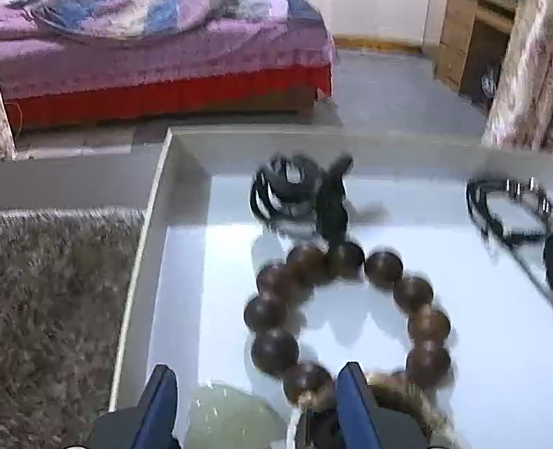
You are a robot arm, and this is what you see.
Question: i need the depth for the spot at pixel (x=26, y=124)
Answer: 1893 millimeters from the camera.

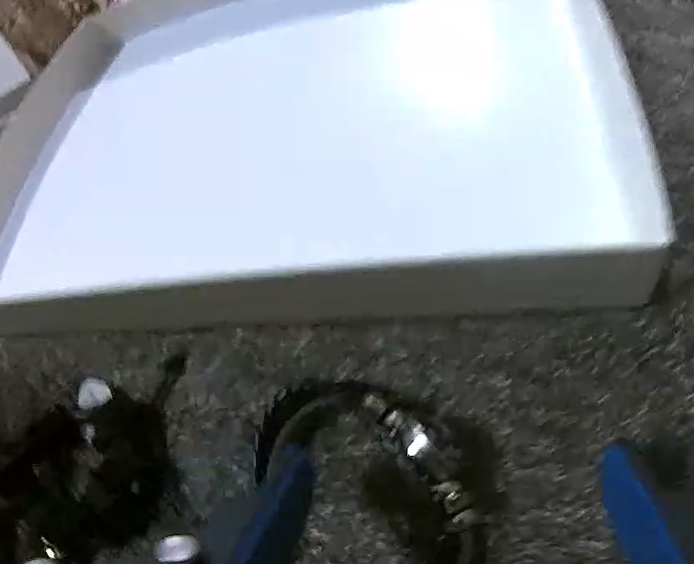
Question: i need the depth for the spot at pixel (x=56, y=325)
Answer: 195 millimeters from the camera.

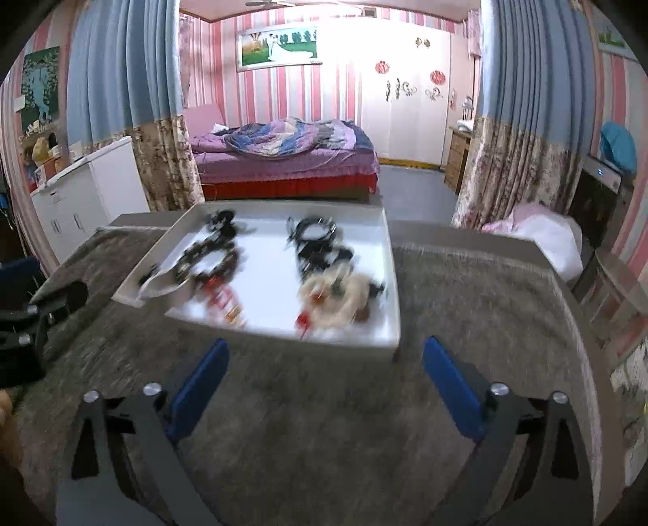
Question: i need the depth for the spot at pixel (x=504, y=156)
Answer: 1116 millimeters from the camera.

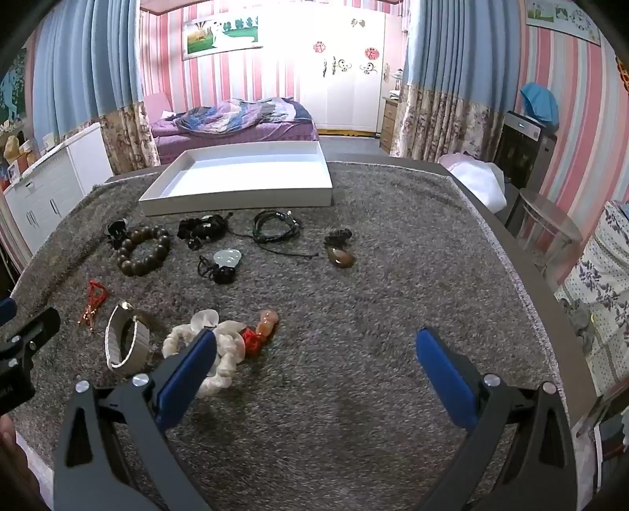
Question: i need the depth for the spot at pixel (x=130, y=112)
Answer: 1010 millimeters from the camera.

